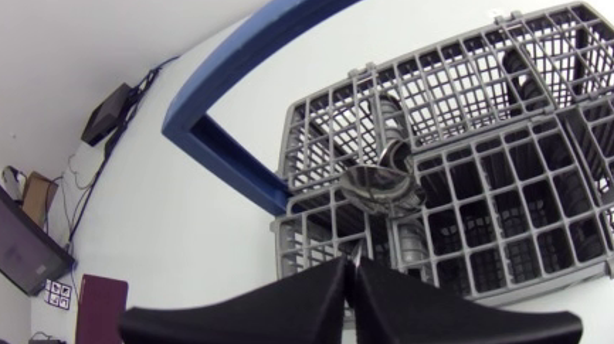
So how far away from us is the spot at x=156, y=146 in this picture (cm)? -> 58.4 cm
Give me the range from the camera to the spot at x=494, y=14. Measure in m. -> 0.312 m
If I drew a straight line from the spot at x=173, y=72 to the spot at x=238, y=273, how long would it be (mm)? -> 598 mm
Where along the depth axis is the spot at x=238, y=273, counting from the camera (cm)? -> 33.3 cm
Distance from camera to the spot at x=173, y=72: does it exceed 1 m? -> no
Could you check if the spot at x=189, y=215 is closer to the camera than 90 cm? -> yes
